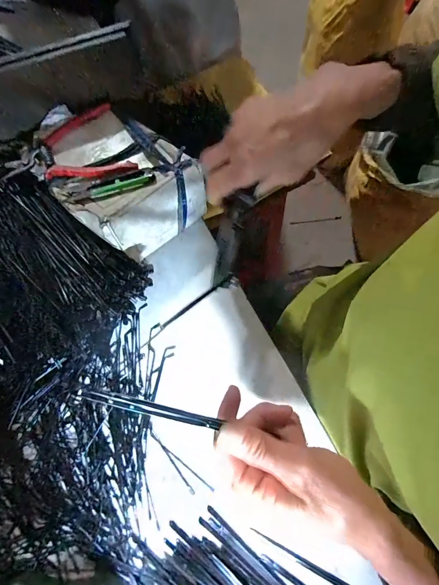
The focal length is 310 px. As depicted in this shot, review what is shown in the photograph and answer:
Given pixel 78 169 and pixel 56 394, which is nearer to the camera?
pixel 56 394

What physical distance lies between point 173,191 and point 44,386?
0.783ft

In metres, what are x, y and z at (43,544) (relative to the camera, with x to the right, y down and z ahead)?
(-0.153, 0.219, 0.269)

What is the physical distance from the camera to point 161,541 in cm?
27.2

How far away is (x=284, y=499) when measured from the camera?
0.19 meters

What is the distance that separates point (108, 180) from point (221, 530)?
362mm

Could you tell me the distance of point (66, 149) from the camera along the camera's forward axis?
36.5cm

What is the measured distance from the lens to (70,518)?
274 millimetres

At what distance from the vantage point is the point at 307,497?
0.609 ft

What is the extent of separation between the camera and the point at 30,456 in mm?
295

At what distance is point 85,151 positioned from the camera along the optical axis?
14.15 inches

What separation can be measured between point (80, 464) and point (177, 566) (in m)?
0.12

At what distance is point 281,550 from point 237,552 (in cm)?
3.9

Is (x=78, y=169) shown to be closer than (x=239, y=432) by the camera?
No

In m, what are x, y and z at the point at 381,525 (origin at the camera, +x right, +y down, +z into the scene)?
(0.100, 0.144, 0.191)

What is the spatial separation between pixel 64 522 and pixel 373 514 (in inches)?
10.03

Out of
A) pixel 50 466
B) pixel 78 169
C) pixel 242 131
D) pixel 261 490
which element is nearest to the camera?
pixel 261 490

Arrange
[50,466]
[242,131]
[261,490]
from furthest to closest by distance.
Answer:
[50,466]
[242,131]
[261,490]

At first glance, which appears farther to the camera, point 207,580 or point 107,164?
point 107,164

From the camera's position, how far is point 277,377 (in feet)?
1.07

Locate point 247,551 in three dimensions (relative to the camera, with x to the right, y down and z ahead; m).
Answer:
(0.025, 0.224, 0.269)

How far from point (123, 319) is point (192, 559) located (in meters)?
0.23

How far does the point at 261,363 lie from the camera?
33.1cm
